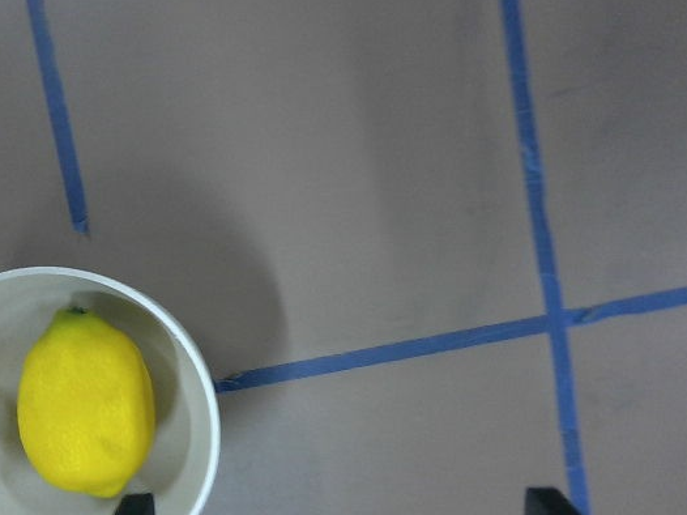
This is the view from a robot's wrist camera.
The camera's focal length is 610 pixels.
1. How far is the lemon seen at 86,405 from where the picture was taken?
The camera is 11.2 in from the lemon seen at 86,405.
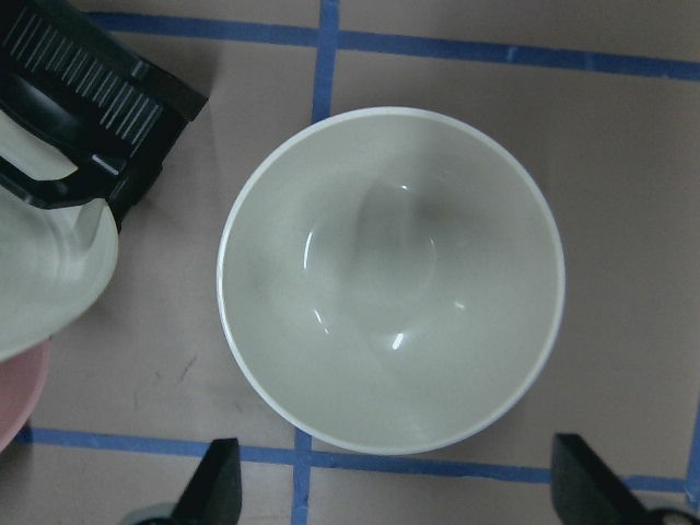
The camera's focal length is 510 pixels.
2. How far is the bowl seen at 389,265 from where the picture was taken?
The camera is 11.4 in from the bowl seen at 389,265.
